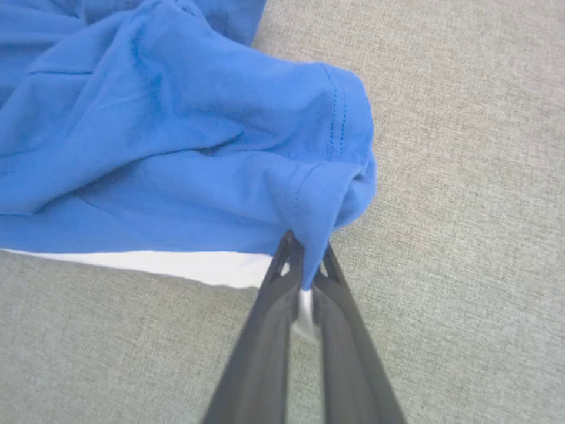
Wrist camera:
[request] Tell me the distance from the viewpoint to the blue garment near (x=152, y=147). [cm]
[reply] That's 12.4cm.
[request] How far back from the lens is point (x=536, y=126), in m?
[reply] Approximately 0.149m.
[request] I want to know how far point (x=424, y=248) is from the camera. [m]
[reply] It's roughly 0.140m from the lens.
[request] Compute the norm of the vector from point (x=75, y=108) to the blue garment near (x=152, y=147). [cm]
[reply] ~3.7cm
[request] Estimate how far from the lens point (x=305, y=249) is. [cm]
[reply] The depth is 9.1cm.
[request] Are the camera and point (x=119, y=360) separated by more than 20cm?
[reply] no
